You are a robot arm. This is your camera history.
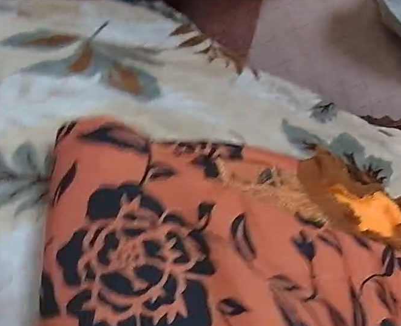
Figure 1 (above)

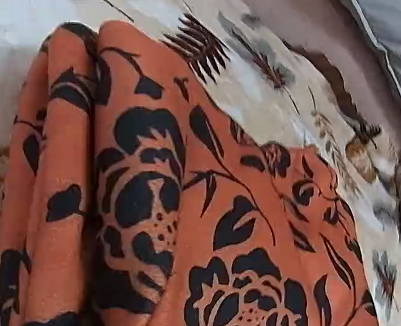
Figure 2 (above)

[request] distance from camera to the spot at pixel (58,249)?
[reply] About 8.8 cm
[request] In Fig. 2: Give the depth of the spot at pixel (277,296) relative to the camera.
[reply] About 14.4 cm
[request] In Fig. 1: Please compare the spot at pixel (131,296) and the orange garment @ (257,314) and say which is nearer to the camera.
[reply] The spot at pixel (131,296)
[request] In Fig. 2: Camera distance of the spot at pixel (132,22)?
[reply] About 27.9 cm
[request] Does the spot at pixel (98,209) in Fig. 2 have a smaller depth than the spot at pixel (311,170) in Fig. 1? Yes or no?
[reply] Yes
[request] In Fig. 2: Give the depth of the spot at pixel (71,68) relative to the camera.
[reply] About 12.1 cm
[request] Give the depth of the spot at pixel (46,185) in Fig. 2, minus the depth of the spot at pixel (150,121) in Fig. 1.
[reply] -18.9 cm
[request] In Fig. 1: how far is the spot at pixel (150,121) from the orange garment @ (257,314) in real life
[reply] About 17.3 cm
